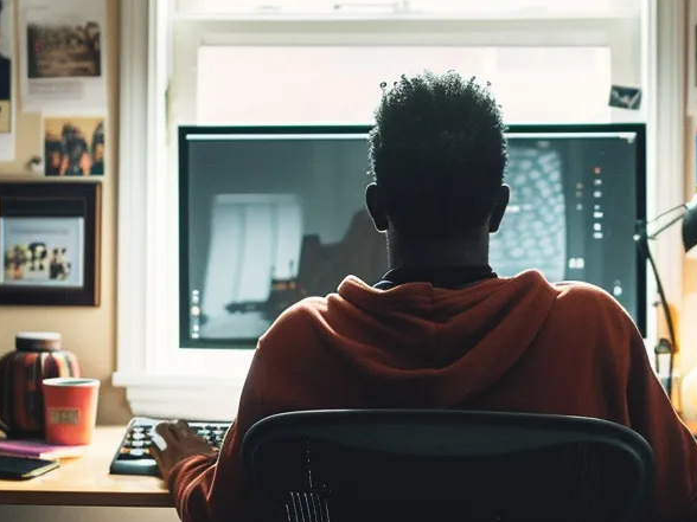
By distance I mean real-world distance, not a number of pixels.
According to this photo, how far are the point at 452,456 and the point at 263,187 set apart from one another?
1.18m

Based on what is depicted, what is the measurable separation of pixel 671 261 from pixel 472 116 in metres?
1.02

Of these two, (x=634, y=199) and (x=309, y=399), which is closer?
(x=309, y=399)

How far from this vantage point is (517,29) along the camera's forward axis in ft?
8.98

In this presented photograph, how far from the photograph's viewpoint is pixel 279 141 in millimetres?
2493

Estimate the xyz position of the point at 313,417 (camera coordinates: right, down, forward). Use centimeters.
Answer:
(-3, 15, 139)

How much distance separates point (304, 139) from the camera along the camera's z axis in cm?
249

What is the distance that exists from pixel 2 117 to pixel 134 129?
238 millimetres

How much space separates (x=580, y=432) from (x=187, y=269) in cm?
125

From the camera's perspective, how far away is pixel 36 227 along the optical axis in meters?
2.74

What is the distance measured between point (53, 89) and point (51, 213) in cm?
23

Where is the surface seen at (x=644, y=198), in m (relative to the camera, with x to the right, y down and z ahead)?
(0.49, -0.10, 2.43)

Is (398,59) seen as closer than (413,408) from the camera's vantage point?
No

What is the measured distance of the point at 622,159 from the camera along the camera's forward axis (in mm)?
2430

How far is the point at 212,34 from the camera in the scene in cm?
279

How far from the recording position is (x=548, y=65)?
2.74m

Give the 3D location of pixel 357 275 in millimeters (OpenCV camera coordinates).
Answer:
(16, 24, 2489)

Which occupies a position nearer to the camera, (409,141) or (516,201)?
(409,141)

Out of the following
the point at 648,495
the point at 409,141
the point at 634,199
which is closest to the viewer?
the point at 648,495

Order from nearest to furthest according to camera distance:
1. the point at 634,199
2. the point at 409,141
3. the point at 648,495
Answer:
the point at 648,495 < the point at 409,141 < the point at 634,199

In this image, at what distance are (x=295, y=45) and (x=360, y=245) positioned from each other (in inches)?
19.6

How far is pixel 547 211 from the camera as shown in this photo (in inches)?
96.6

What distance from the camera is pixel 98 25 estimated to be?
2729mm
